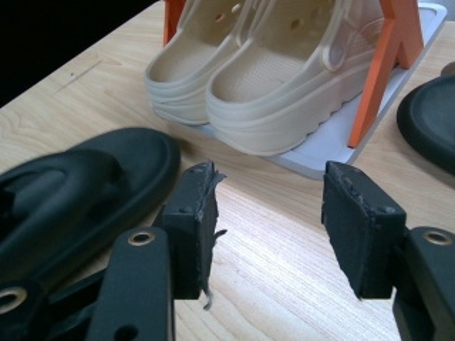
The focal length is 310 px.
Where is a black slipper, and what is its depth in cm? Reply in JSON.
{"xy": [78, 195], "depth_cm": 21.3}
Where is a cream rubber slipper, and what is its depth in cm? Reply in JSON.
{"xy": [303, 94], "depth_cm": 22.9}
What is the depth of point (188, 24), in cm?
32.2
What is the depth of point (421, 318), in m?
0.065
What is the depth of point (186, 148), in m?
0.305
